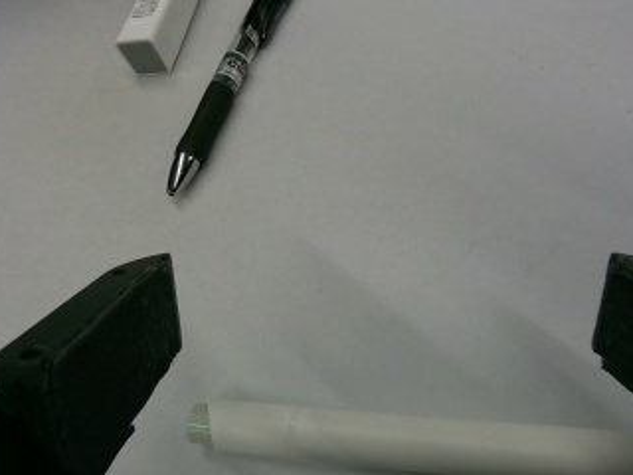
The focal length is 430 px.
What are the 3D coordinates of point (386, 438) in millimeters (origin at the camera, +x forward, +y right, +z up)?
(111, 18, -52)

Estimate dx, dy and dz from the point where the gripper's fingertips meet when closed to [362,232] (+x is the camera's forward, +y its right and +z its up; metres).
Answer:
(0.032, -0.001, 0.008)

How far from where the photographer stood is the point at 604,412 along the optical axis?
0.103m

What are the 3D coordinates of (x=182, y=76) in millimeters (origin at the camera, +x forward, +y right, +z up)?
(207, -63, 76)

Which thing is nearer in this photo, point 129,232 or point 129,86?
point 129,232

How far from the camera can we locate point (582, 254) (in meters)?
0.123

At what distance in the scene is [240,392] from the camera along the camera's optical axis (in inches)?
4.95

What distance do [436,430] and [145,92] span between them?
18.9cm

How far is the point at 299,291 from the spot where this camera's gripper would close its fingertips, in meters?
0.036

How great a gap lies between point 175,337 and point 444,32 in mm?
169

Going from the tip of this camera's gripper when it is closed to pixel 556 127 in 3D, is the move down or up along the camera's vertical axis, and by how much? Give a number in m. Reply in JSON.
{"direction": "up", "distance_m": 0.046}

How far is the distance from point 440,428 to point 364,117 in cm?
11.5

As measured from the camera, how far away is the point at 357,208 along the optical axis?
14.9 centimetres

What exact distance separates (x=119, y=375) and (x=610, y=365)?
0.090m

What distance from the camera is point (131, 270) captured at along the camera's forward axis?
0.266 feet

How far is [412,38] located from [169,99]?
0.371ft

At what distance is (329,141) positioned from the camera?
0.167 meters

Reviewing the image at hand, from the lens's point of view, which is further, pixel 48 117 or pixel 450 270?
pixel 48 117

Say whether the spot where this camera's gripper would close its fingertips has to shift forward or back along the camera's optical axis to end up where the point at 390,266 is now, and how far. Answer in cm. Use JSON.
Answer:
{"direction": "forward", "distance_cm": 2.4}

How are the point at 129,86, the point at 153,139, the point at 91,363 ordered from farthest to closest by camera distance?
the point at 129,86 > the point at 153,139 > the point at 91,363

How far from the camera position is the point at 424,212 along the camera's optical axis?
142 mm

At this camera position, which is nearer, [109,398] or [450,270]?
[109,398]

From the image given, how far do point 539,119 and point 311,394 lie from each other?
0.124 m

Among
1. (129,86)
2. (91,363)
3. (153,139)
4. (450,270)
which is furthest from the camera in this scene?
(129,86)

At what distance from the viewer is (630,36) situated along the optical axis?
0.162m

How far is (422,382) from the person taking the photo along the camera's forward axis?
11.6cm

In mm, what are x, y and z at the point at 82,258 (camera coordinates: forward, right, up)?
(163, -86, -8)
